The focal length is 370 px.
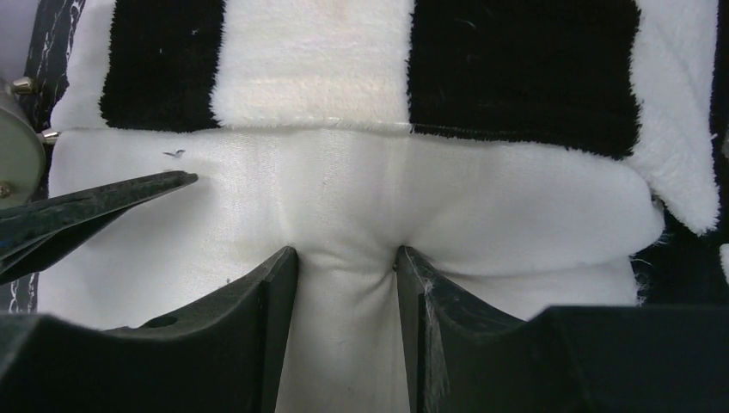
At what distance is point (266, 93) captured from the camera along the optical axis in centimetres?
11.9

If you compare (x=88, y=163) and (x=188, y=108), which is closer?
(x=188, y=108)

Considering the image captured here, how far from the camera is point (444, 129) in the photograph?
109mm

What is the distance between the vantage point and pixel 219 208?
0.438 ft

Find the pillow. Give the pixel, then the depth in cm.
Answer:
(481, 207), 11.4 cm

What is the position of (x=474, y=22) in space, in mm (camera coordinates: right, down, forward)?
(31, -53, 105)

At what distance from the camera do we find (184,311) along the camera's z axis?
83 mm

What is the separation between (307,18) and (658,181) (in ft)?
0.393

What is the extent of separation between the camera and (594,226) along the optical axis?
111mm

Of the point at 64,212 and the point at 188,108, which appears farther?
the point at 188,108

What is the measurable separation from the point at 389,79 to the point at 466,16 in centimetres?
2.7

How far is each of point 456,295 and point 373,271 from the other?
0.042m

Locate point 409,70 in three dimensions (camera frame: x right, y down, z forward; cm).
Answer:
(1.3, -4.0, 10.8)

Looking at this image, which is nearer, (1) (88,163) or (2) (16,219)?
(2) (16,219)

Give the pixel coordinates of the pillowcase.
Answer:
[310,70]

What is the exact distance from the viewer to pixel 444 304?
8.5 cm

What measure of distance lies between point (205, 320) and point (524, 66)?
10.4cm

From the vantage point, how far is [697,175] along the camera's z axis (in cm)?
12.1

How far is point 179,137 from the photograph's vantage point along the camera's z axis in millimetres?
134
